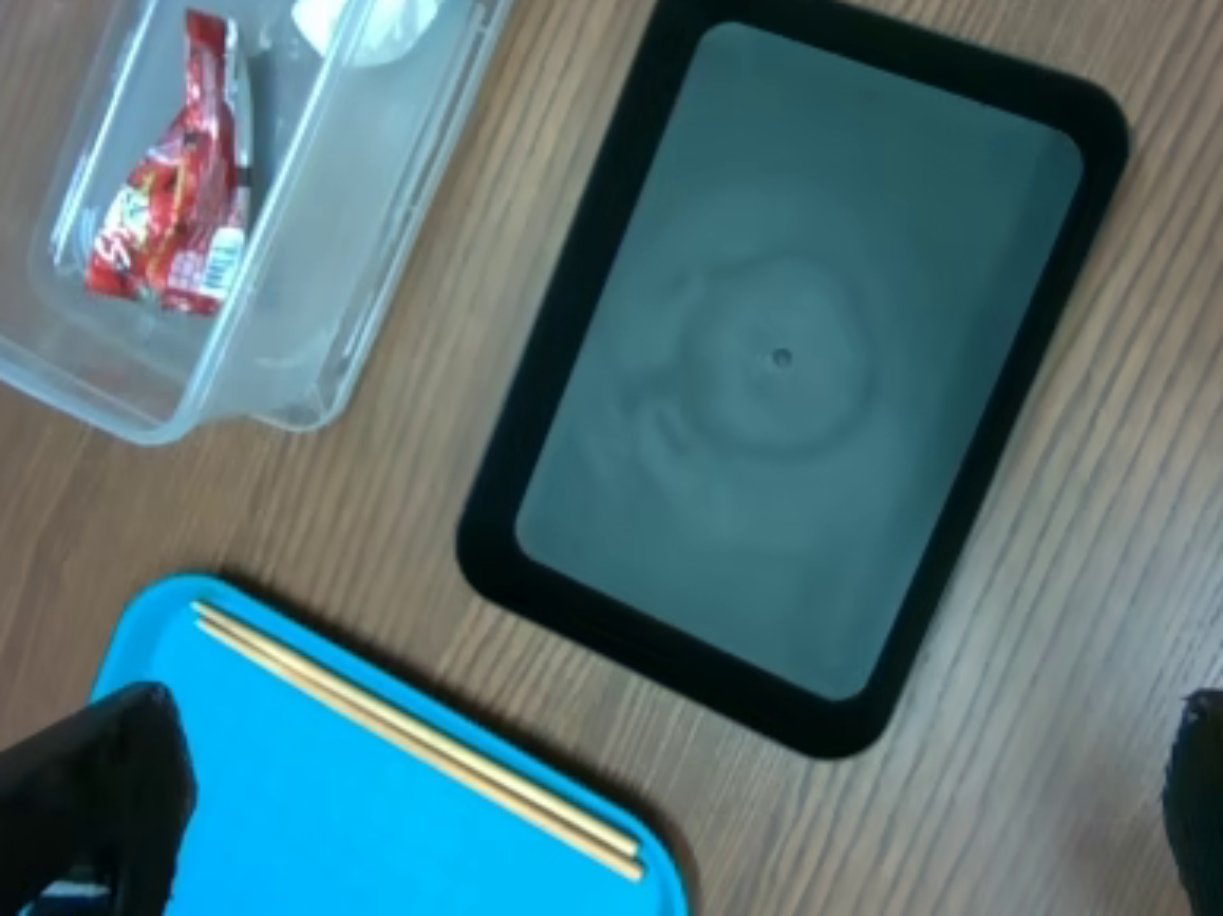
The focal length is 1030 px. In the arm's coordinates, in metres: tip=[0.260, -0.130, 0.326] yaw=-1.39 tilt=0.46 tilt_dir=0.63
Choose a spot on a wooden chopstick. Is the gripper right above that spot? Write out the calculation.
Wooden chopstick: pixel (480, 771)
Where the gripper would land: (847, 441)
Gap right in the image ≈ -0.161 m
Gap up in the image ≈ -0.152 m
Image right, in the arm's axes = (cos(yaw), sin(yaw)) = (cos(-1.39), sin(-1.39)) = (0.180, -0.984)
Image up, in the arm's axes = (-sin(yaw), cos(yaw)) = (0.984, 0.180)
Move = gap right × image right + gap up × image up = -0.161 × (0.180, -0.984) + (-0.152) × (0.984, 0.180) = (-0.179, 0.131) m
Goal = tip + move = (0.260, -0.130) + (-0.179, 0.131) = (0.081, 0.001) m
Distance to move = √((-0.179)² + 0.131²) = 0.222 m
Lined up (within 0.02 m)? 0.222 ≥ 0.02, so no
